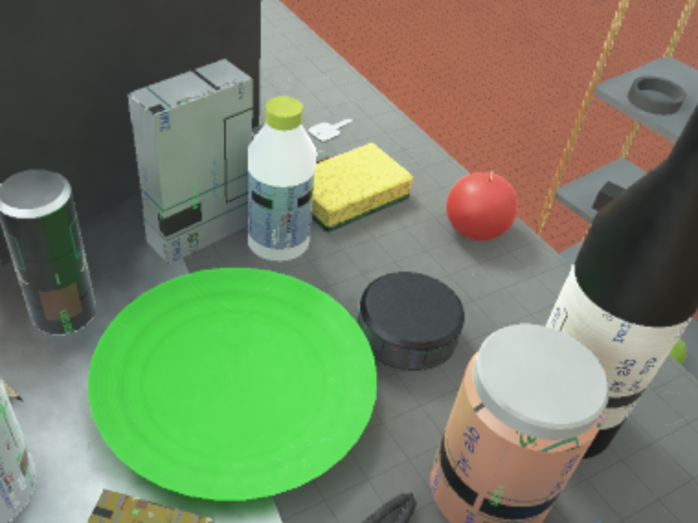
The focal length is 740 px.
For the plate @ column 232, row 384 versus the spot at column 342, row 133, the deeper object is the spot at column 342, row 133.
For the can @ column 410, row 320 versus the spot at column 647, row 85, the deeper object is the spot at column 647, row 85.
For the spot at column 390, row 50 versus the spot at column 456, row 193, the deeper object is the spot at column 390, row 50.
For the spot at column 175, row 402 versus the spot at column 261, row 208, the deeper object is the spot at column 261, row 208.
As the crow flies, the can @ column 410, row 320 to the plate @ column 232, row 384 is 15.0 centimeters.
